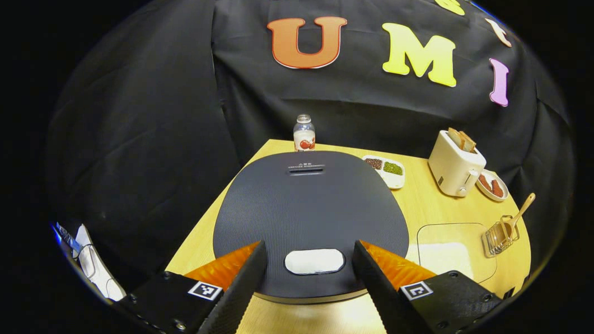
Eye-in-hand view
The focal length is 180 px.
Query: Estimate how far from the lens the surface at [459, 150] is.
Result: about 34 cm
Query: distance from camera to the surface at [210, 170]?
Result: about 78 cm
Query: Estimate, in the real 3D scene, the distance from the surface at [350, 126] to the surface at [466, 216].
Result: about 57 cm
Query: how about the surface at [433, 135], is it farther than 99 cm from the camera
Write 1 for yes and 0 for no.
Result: 0
